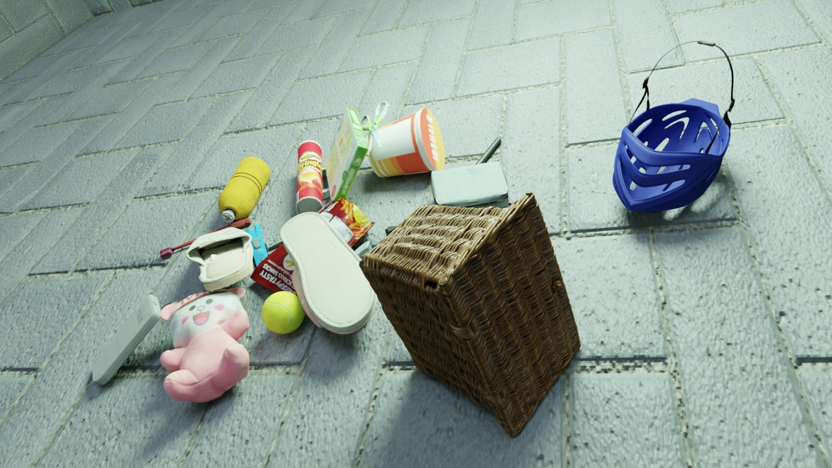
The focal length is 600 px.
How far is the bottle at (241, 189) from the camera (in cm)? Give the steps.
Opposite edges: (261, 159), (225, 222)
True span ≈ 15.0 cm
Span in the image = sqrt((261 - 225)^2 + (222 - 159)^2) = 73 px
Depth = focal length * true span / span in the image = 600 * 15.0 / 73 = 123.3 cm
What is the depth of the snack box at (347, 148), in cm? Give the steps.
Opposite edges: (352, 109), (331, 199)
True span ≈ 18.1 cm
Span in the image = sqrt((352 - 331)^2 + (199 - 109)^2) = 92 px
Depth = focal length * true span / span in the image = 600 * 18.1 / 92 = 118.0 cm
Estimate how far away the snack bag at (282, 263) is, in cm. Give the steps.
Opposite edges: (268, 289), (360, 209)
True span ≈ 21.2 cm
Span in the image = sqrt((360 - 268)^2 + (289 - 209)^2) = 122 px
Depth = focal length * true span / span in the image = 600 * 21.2 / 122 = 104.3 cm
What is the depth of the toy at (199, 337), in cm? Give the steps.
Opposite edges: (204, 291), (204, 402)
True span ≈ 17.0 cm
Span in the image = 402 - 291 = 111 px
Depth = focal length * true span / span in the image = 600 * 17.0 / 111 = 91.9 cm
